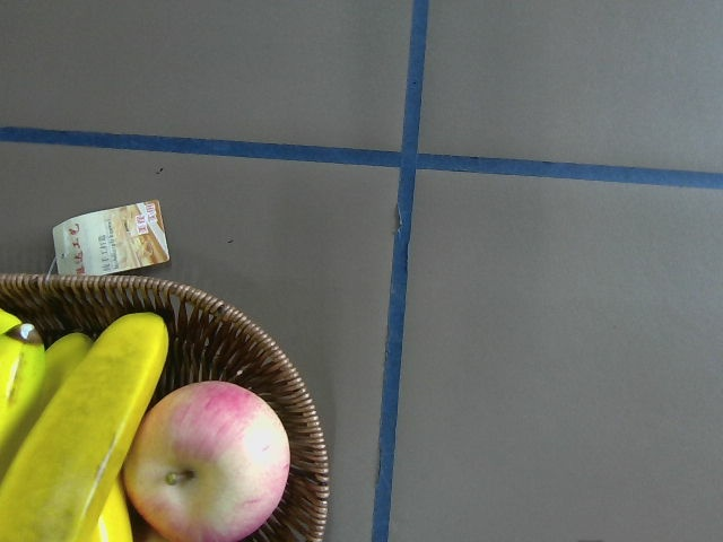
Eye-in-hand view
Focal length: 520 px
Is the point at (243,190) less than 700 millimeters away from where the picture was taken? yep
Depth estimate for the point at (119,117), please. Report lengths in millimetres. 336 millimeters
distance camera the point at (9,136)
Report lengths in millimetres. 338 millimeters
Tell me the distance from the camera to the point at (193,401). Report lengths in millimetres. 257 millimeters
